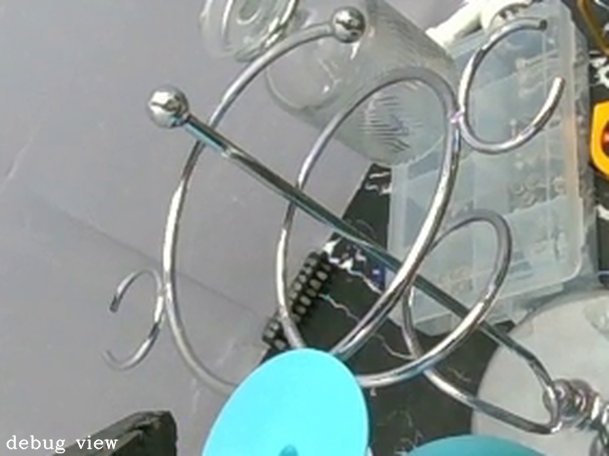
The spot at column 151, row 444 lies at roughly 5.6 inches from the camera.
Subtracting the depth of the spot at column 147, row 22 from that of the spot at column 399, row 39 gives -7.3 inches.
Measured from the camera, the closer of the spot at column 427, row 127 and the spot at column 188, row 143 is the spot at column 427, row 127.
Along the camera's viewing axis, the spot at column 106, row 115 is 24.3 inches out.
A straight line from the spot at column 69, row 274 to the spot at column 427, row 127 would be 11.1 inches long.
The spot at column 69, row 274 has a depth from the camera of 24.8 inches.
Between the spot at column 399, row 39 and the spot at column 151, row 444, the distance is 12.5 inches.
